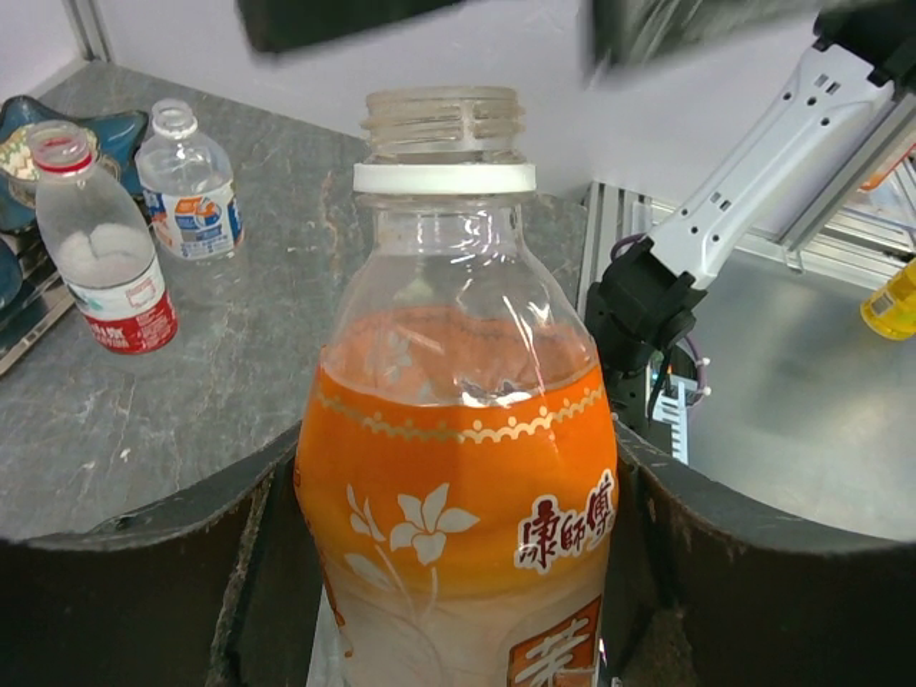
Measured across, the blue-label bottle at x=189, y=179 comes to 6.9 centimetres.
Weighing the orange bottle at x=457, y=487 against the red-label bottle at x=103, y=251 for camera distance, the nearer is the orange bottle.
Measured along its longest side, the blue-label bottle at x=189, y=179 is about 13.1 centimetres.
